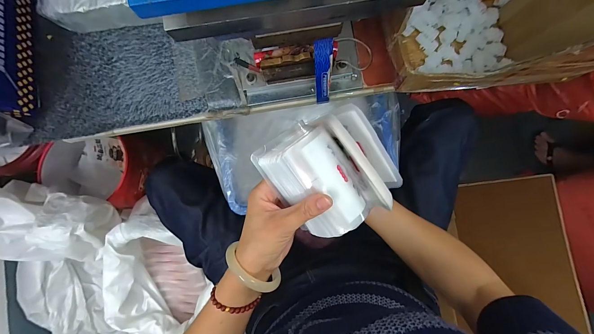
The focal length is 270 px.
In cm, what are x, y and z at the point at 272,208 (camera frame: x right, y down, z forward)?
(-2.6, 4.4, 28.3)

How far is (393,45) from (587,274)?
3.549 feet

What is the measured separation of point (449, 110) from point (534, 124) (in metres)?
0.792

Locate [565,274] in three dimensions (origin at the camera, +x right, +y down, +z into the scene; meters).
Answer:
(0.630, 0.252, 0.623)

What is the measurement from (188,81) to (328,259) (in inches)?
16.62

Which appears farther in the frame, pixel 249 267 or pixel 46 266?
pixel 46 266

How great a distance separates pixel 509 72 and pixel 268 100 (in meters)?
0.337

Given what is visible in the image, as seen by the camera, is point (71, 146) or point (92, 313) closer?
point (71, 146)

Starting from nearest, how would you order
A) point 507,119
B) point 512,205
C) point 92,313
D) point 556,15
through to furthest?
point 556,15 < point 512,205 < point 92,313 < point 507,119

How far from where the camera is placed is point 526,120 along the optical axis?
3.499 feet

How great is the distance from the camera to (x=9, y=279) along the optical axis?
851mm

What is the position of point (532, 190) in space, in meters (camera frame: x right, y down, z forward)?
(0.609, 0.061, 0.686)

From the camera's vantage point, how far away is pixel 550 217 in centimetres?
64.5

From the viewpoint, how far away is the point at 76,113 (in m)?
0.411

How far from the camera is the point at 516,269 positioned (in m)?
0.779

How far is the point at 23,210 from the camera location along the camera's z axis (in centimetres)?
63.6

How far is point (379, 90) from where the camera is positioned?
442 mm

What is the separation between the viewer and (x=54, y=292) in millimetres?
900

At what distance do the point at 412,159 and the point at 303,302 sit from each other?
353mm

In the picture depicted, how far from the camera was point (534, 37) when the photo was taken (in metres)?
0.353

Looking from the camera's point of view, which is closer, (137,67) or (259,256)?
(259,256)

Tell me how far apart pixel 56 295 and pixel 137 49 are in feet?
3.180

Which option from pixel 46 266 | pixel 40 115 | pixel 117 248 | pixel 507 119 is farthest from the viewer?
pixel 507 119
